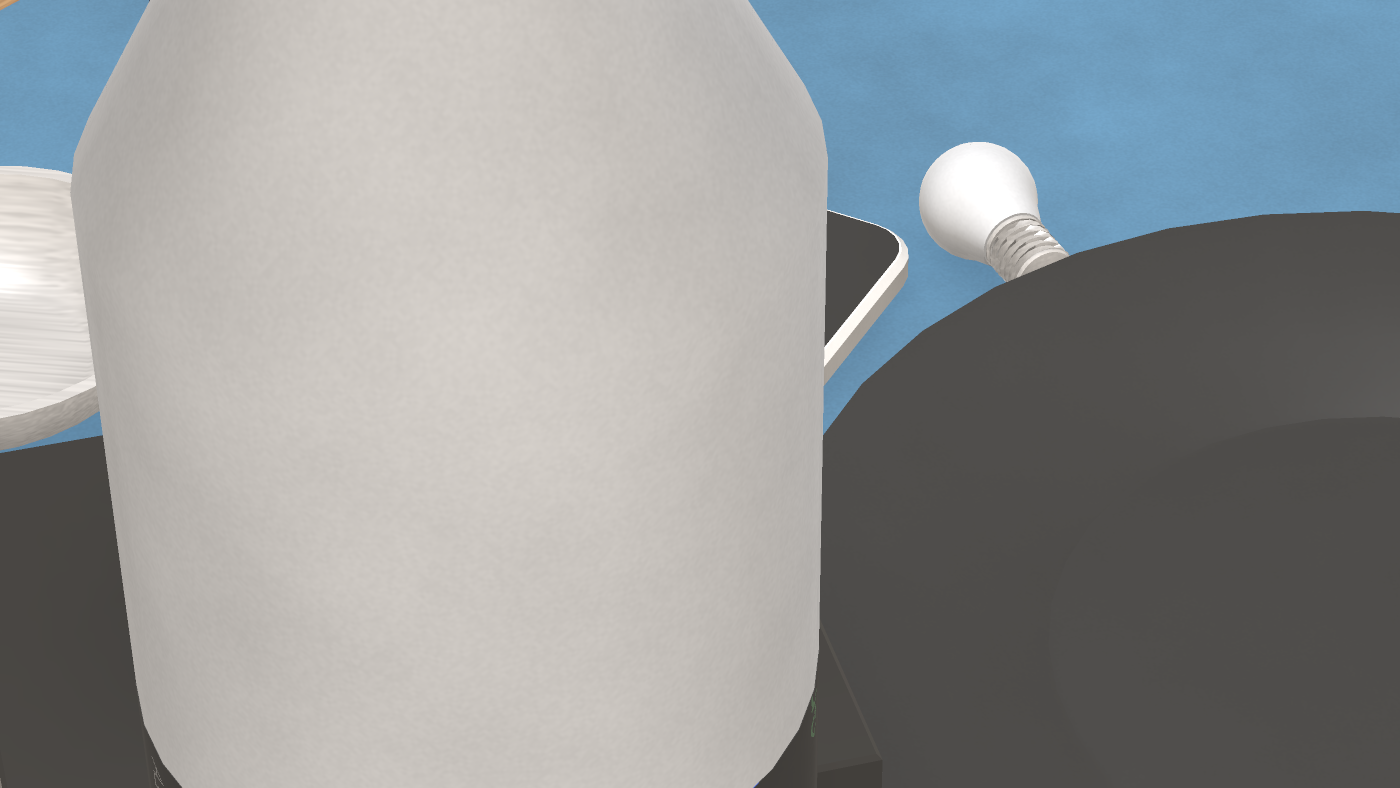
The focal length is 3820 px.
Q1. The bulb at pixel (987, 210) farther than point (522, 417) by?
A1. The gap is 38.2 cm.

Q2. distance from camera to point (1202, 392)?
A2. Approximately 76.9 cm.

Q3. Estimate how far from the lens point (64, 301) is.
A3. Roughly 79.9 cm from the viewpoint.

